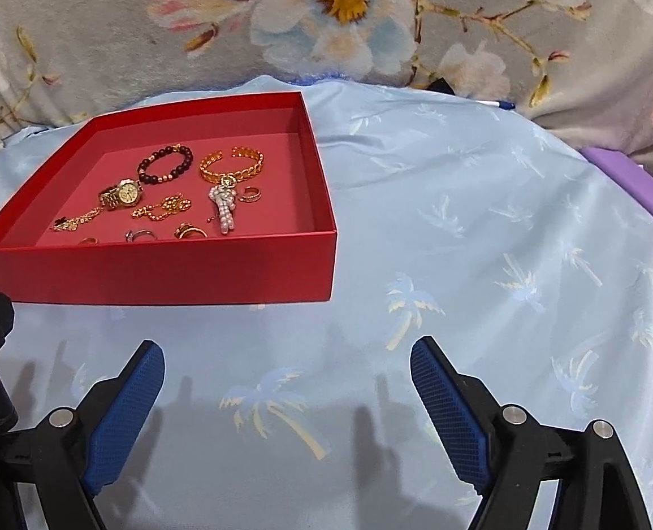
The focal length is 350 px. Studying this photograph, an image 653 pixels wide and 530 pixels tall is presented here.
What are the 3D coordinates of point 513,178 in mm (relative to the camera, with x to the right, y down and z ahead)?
(201, -88, 327)

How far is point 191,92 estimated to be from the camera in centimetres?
42.3

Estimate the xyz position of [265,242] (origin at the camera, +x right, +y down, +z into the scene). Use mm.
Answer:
(-29, -11, 164)

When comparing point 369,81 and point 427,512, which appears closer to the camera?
point 427,512

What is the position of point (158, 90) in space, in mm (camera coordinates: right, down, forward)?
(-243, -259, 426)

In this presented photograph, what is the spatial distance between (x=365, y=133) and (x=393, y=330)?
23.7cm

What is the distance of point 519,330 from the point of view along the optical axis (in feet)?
0.610

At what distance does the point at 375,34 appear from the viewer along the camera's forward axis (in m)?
0.397

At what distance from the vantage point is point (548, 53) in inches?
15.20

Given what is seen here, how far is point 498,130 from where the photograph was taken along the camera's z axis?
0.363 meters

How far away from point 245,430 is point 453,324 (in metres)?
0.125

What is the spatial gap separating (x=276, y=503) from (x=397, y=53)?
512 millimetres

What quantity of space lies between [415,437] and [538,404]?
0.239 feet

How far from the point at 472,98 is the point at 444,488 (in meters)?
0.524

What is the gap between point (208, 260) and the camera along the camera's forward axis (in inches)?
6.57

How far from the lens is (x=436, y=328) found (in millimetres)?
187

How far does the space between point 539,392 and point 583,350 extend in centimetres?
5.4

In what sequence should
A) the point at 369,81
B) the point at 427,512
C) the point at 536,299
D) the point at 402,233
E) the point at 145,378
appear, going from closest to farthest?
1. the point at 145,378
2. the point at 427,512
3. the point at 536,299
4. the point at 402,233
5. the point at 369,81

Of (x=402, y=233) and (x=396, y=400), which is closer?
(x=396, y=400)

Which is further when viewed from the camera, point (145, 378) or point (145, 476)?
point (145, 476)

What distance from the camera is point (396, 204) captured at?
27.5cm

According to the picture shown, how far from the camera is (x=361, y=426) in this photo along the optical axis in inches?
5.68

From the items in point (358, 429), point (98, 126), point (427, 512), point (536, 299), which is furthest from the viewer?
point (98, 126)
